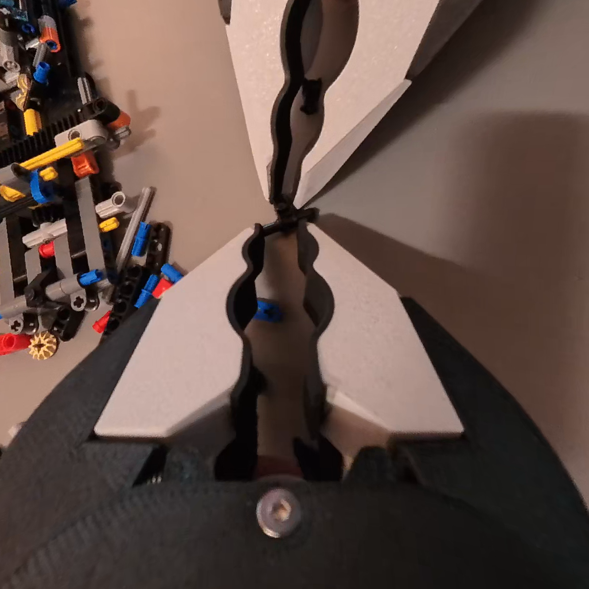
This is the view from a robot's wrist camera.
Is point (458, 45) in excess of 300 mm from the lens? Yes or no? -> no
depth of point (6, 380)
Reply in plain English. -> Point (6, 380) lies at roughly 163 mm from the camera.
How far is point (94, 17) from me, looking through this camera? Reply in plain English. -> Seen from the camera, point (94, 17) lies at a depth of 182 mm.
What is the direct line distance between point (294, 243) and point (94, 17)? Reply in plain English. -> Point (294, 243) and point (94, 17) sit about 175 mm from each other.
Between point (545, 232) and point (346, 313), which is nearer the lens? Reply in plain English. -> For point (346, 313) versus point (545, 232), closer to the camera is point (346, 313).
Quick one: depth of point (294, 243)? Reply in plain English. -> The range from the camera to point (294, 243) is 153 mm.
